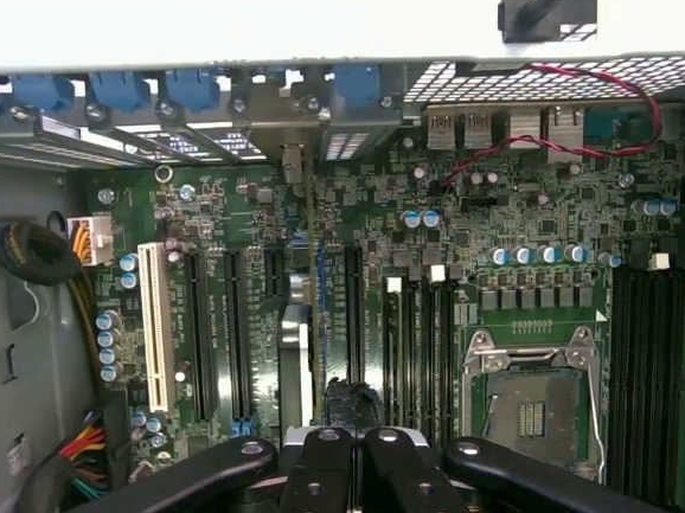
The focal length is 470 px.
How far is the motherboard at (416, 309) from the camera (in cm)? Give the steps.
Actual span ≈ 27.1 cm
Opposite edges: (99, 329), (614, 297)
Span in the image = √((614 - 99)² + (329 - 297)²) = 516 px
Depth = focal length × actual span / span in the image = 470 × 27.1 / 516 = 24.7 cm
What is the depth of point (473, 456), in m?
0.097
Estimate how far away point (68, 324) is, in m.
0.230
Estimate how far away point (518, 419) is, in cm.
25.3
